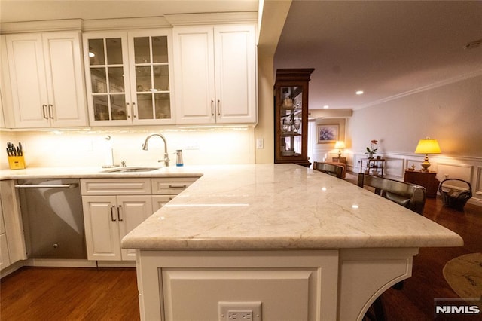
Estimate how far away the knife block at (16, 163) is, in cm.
212.5
